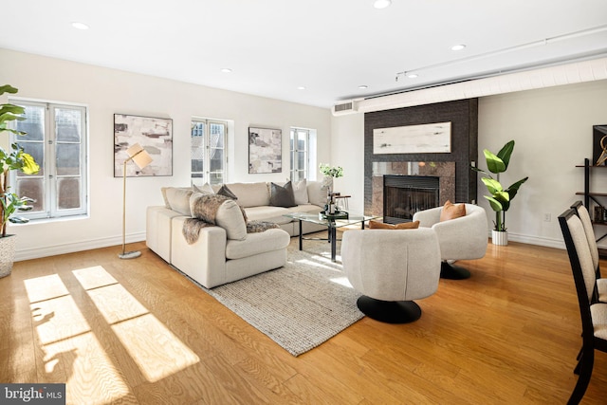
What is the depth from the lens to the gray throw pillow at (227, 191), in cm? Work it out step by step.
Edge pixels: (217, 191), (238, 198)
Real size across the line of sight ≈ 35.0 cm
Apparent size = sqrt((238 - 217)^2 + (198 - 191)^2) = 22 px
Focal length ≈ 330 px
Distance = focal length * real size / apparent size = 330 * 35.0 / 22 = 525.0 cm
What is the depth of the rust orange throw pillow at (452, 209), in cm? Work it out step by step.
Edge pixels: (440, 212), (466, 212)
Real size across the line of sight ≈ 28.3 cm
Apparent size = 466 - 440 = 26 px
Distance = focal length * real size / apparent size = 330 * 28.3 / 26 = 359.2 cm
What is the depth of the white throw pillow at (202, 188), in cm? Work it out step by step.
Edge pixels: (193, 188), (212, 188)
Real size across the line of sight ≈ 30.5 cm
Apparent size = 212 - 193 = 19 px
Distance = focal length * real size / apparent size = 330 * 30.5 / 19 = 529.7 cm
